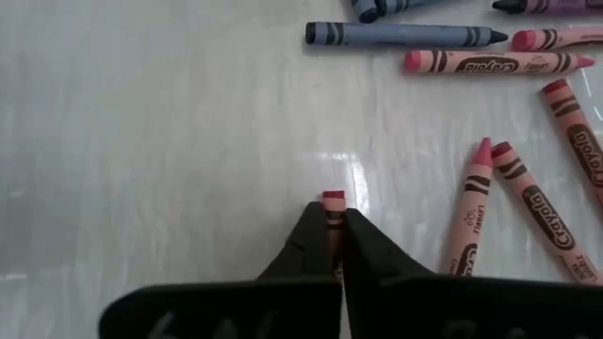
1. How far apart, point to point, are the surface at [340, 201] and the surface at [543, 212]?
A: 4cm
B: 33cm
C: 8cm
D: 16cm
C
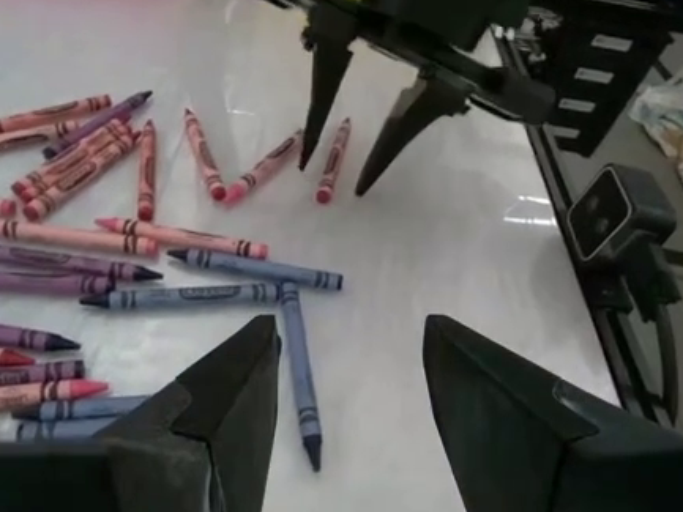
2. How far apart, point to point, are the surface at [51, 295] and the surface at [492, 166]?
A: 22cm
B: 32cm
B
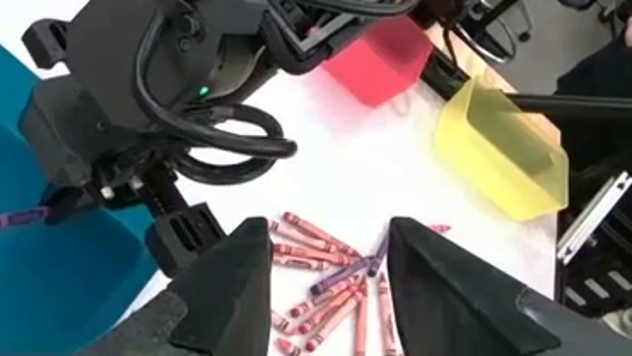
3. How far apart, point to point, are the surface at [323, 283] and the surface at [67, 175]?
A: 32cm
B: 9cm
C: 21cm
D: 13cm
A
